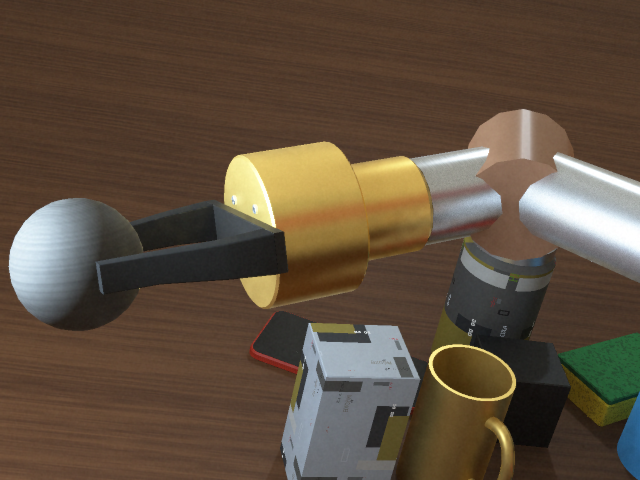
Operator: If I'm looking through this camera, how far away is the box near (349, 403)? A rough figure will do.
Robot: 83 centimetres
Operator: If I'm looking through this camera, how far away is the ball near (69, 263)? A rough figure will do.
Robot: 55 centimetres
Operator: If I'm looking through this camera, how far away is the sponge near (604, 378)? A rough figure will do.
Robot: 105 centimetres
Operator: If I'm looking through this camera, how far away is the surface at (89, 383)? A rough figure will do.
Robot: 95 centimetres
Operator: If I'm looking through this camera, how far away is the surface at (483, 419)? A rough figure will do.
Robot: 86 centimetres
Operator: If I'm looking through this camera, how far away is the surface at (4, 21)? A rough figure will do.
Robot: 155 centimetres
